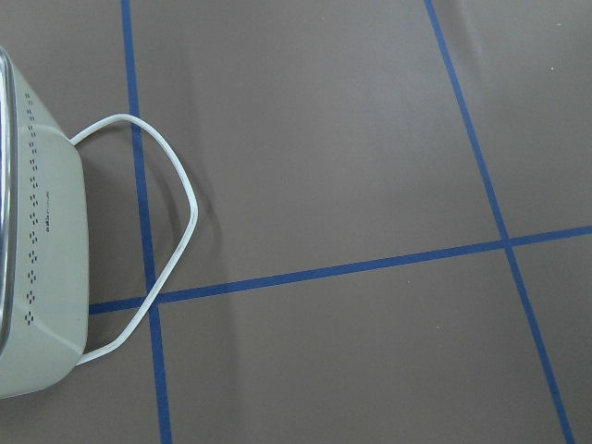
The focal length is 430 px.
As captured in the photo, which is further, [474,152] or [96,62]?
[474,152]

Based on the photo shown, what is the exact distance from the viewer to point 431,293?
18.71 inches

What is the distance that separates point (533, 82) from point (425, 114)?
17.2 centimetres

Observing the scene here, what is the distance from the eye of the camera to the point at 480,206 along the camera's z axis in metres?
0.515

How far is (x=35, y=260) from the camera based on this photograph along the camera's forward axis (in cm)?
28.9

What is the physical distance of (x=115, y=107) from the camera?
0.480 metres

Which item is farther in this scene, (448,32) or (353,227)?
(448,32)

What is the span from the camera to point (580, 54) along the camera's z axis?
606 millimetres

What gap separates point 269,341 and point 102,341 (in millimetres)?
161

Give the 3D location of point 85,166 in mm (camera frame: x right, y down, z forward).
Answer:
(-224, -61, 457)

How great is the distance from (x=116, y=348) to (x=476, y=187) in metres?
0.438

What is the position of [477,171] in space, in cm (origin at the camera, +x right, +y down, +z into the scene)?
(22.3, -6.4, 52.7)

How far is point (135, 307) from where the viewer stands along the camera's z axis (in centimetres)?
42.5

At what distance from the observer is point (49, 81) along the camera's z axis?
1.562 ft

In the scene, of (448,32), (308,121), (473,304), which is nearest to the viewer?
(473,304)

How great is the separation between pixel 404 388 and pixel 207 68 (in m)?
0.421

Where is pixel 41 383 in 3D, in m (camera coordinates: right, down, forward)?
(-0.202, 0.126, 0.339)

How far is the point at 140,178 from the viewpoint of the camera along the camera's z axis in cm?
46.3

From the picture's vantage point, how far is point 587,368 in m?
0.477

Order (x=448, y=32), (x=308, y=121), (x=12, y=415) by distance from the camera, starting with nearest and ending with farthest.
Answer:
(x=12, y=415) < (x=308, y=121) < (x=448, y=32)

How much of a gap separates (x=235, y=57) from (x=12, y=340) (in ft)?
1.284

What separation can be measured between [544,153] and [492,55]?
150mm

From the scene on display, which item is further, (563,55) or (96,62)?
(563,55)
